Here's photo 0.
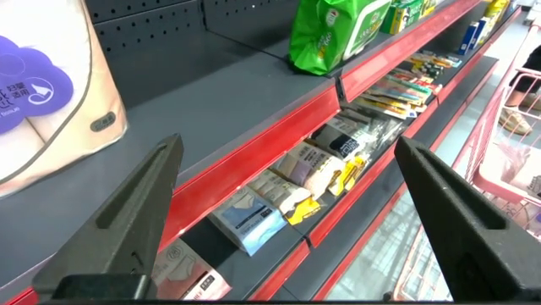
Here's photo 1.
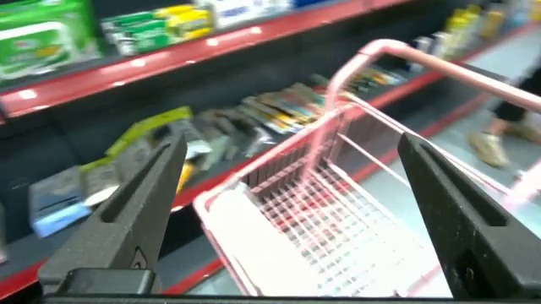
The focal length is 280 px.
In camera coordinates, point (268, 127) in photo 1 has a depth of 98.9 centimeters.
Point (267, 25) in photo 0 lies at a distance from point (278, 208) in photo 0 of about 42.2 centimeters.
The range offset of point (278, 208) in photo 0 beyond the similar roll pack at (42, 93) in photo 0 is 47.1 centimeters.
